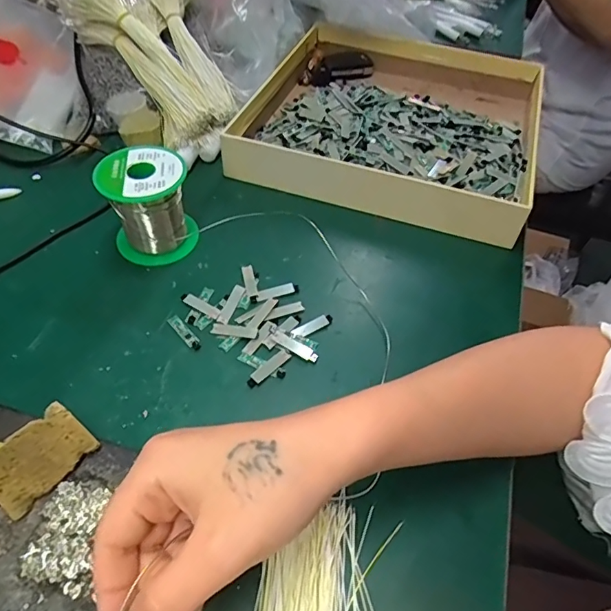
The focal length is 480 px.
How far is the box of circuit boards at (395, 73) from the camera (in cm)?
52.5
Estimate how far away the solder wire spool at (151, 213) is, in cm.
39.8
